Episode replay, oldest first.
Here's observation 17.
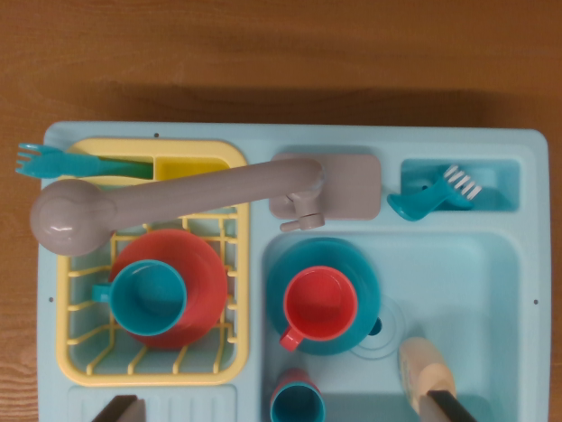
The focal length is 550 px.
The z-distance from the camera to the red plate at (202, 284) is 18.0 inches.
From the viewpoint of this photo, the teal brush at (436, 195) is 16.9 inches away.
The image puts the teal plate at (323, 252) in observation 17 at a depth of 18.6 inches.
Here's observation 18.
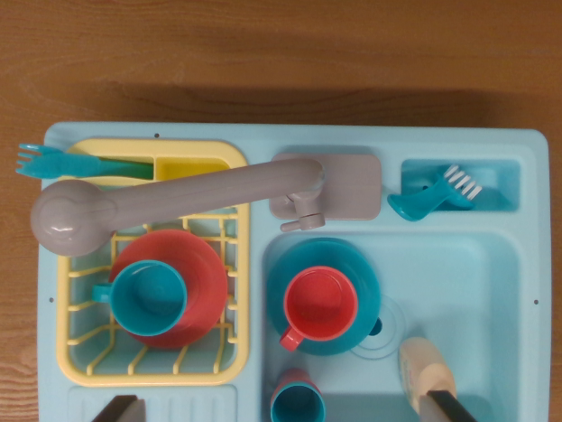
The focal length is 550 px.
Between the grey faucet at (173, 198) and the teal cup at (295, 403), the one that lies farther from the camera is the teal cup.
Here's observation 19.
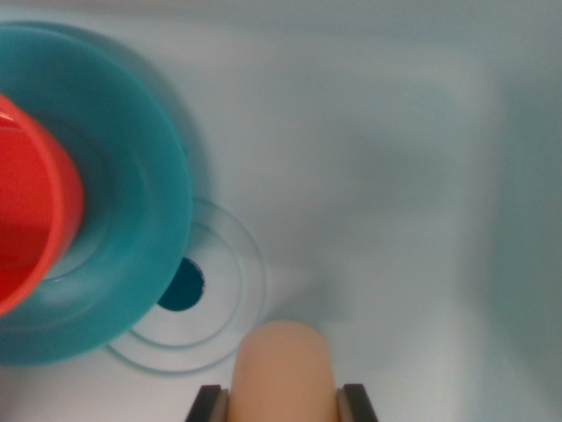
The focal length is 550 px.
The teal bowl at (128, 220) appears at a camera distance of 6.6 inches.
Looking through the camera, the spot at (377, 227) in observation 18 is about 16.6 inches away.
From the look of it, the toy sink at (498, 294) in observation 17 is 18.0 inches from the camera.
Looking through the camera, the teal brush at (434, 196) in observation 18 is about 16.8 inches away.
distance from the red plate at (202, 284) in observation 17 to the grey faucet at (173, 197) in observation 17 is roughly 8.7 inches
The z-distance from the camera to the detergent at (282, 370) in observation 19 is 5.5 inches.
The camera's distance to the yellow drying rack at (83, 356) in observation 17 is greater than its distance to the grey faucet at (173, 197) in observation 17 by 6.7 inches.
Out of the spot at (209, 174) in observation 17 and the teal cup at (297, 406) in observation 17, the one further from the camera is the teal cup at (297, 406) in observation 17.
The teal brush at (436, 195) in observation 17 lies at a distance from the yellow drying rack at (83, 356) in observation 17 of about 11.6 inches.
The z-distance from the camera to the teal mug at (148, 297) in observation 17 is 18.3 inches.
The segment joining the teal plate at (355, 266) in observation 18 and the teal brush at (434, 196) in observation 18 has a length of 3.6 inches.
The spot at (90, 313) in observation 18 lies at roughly 17.3 inches from the camera.
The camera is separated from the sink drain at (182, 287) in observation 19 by 7.0 inches.
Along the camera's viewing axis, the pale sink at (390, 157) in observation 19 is 7.0 inches out.
